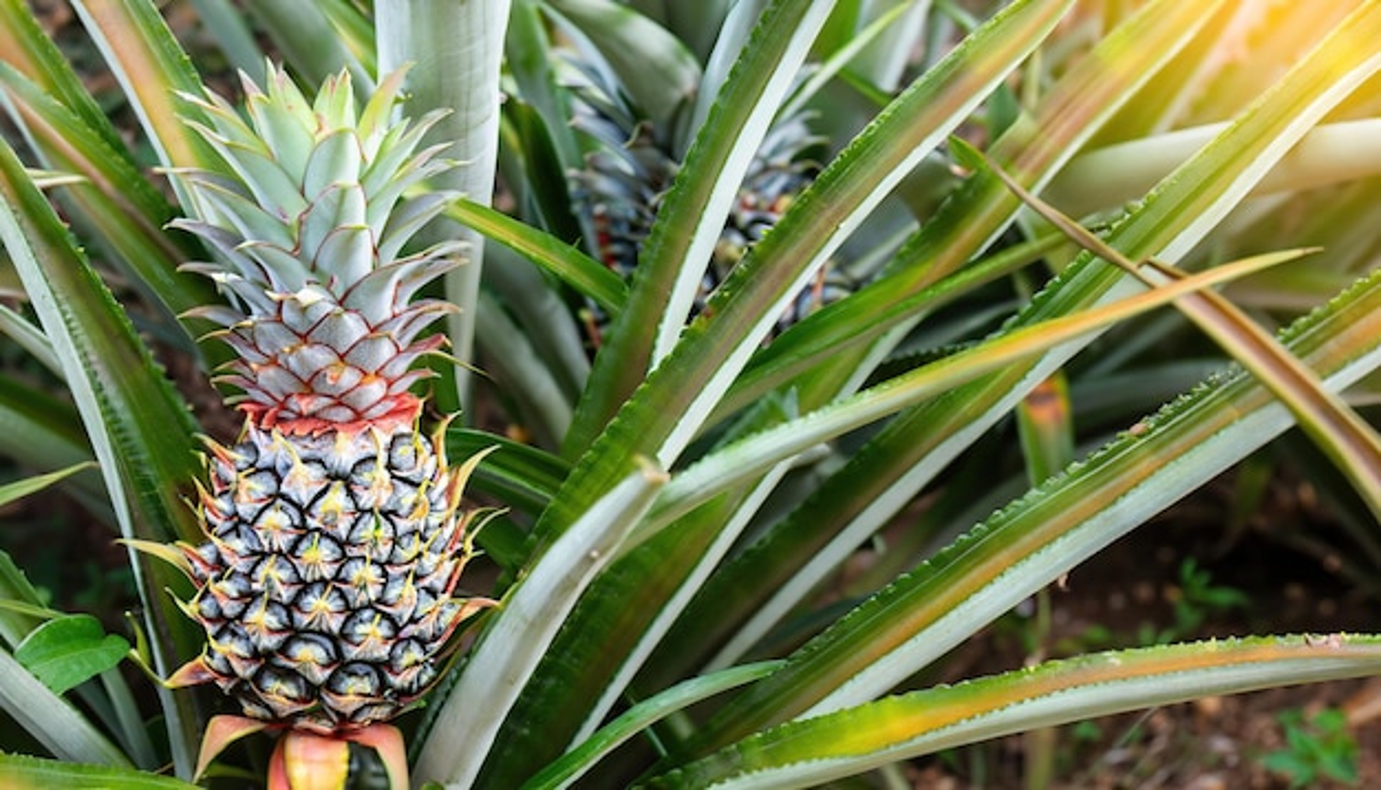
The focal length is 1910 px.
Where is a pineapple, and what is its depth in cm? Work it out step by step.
Pixel: (323, 415)
Endpoints: (323, 91), (329, 733)
Apparent size = sqrt((329 - 323)^2 + (733 - 91)^2) = 642 px
Actual size: about 28.7 cm
Depth = focal length * actual size / apparent size = 1910 * 28.7 / 642 = 85.4 cm
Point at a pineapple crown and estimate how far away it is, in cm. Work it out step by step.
Pixel: (318, 250)
Endpoints: (279, 69), (340, 426)
Apparent size = sqrt((340 - 279)^2 + (426 - 69)^2) = 362 px
Actual size: about 16.2 cm
Depth = focal length * actual size / apparent size = 1910 * 16.2 / 362 = 85.5 cm
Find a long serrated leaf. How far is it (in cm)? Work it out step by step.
Pixel: (923, 389)
Endpoints: (649, 517), (1298, 252)
Apparent size = sqrt((1298 - 649)^2 + (517 - 252)^2) = 701 px
Actual size: about 28.9 cm
Depth = focal length * actual size / apparent size = 1910 * 28.9 / 701 = 78.7 cm
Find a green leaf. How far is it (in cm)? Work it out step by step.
Pixel: (546, 252)
Endpoints: (453, 204), (625, 299)
Apparent size = sqrt((625 - 453)^2 + (299 - 204)^2) = 196 px
Actual size: about 10.0 cm
Depth = focal length * actual size / apparent size = 1910 * 10.0 / 196 = 97.4 cm
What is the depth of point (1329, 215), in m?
1.268
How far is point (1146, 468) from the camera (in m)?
0.902
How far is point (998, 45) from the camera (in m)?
0.911
